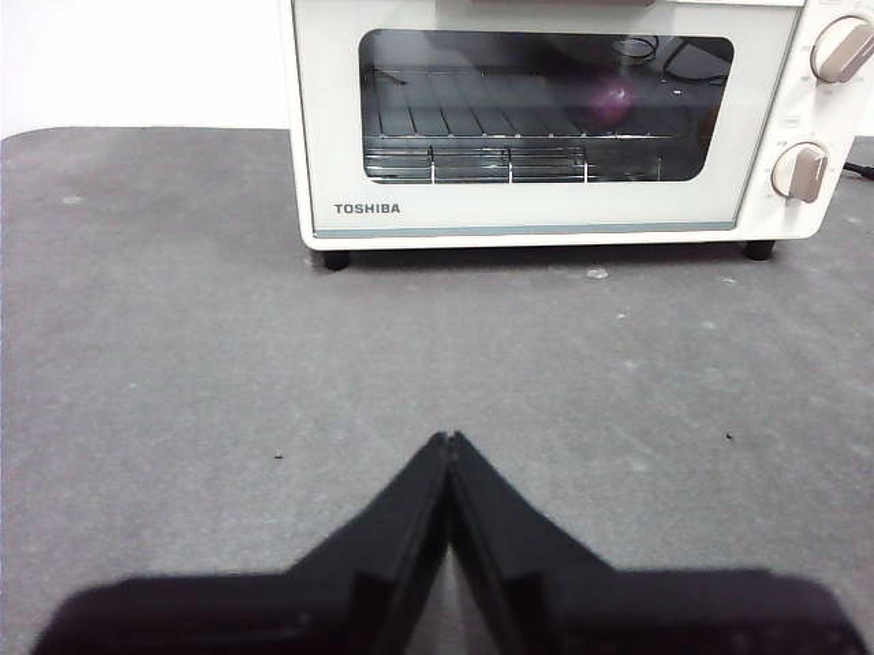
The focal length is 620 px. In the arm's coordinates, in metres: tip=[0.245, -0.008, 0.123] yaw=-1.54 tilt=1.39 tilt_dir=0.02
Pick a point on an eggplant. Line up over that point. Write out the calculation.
Eggplant: pixel (611, 98)
Spot straight below the gripper: below the picture
Offset right in the picture ~ 0.099 m
Offset up in the picture ~ 0.308 m
Picture right, in the arm's axes = (cos(yaw), sin(yaw)) = (cos(-1.54), sin(-1.54)) = (0.031, -1.000)
Picture up, in the arm's axes = (-sin(yaw), cos(yaw)) = (1.000, 0.031)
Move = offset right * picture right + offset up * picture up = 0.099 * (0.031, -1.000) + 0.308 * (1.000, 0.031) = (0.311, -0.089) m
Target = tip + move = (0.245, -0.008) + (0.311, -0.089) = (0.556, -0.097) m
Length of the move = sqrt(0.311**2 + (-0.089)**2) = 0.323 m
Lined up before moving (within 0.02 m)? 0.323 >= 0.02, so no
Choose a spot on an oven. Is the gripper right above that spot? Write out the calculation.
Oven: pixel (574, 122)
Spot straight below the gripper: below the picture
Offset right in the picture ~ 0.078 m
Offset up in the picture ~ 0.307 m
Picture right, in the arm's axes = (cos(yaw), sin(yaw)) = (cos(-1.54), sin(-1.54)) = (0.031, -1.000)
Picture up, in the arm's axes = (-sin(yaw), cos(yaw)) = (1.000, 0.031)
Move = offset right * picture right + offset up * picture up = 0.078 * (0.031, -1.000) + 0.307 * (1.000, 0.031) = (0.309, -0.068) m
Target = tip + move = (0.245, -0.008) + (0.309, -0.068) = (0.554, -0.076) m
Length of the move = sqrt(0.309**2 + (-0.068)**2) = 0.316 m
Lined up (within 0.02 m)? 0.316 >= 0.02, so no
